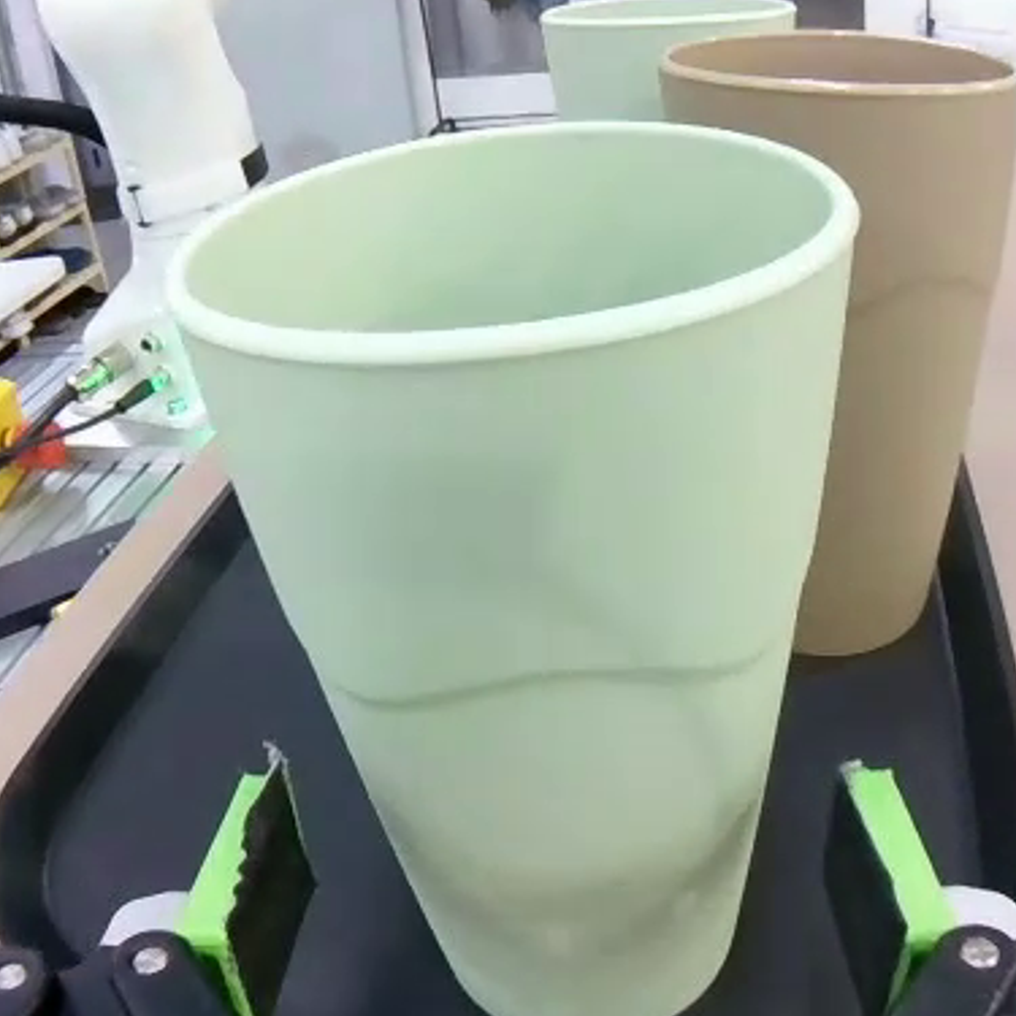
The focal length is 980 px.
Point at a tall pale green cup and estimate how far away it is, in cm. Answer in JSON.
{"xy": [516, 367], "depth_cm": 8.4}
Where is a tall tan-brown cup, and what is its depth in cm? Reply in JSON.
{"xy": [911, 117], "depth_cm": 17.2}
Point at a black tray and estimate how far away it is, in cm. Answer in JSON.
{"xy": [112, 808], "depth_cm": 24.1}
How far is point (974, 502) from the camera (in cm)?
30.1
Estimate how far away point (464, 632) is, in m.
0.106
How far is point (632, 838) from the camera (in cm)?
13.3
